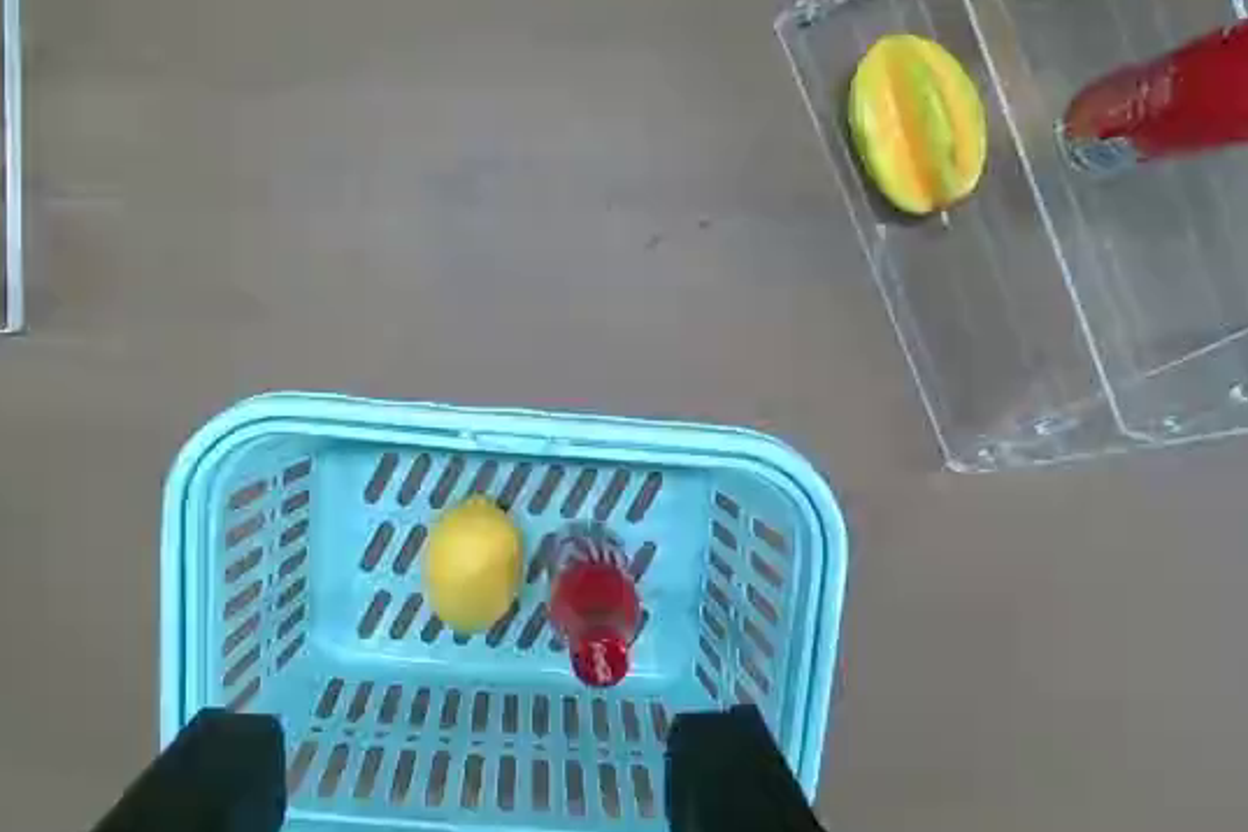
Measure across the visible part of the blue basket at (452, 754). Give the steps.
Actual size ≈ 31.9 cm
Opposite edges: (162, 619), (832, 670)
Size in pixels = sqrt((832 - 162)^2 + (670 - 619)^2) = 672 px
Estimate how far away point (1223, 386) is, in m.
0.586
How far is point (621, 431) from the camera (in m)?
0.414
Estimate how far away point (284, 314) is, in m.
0.581
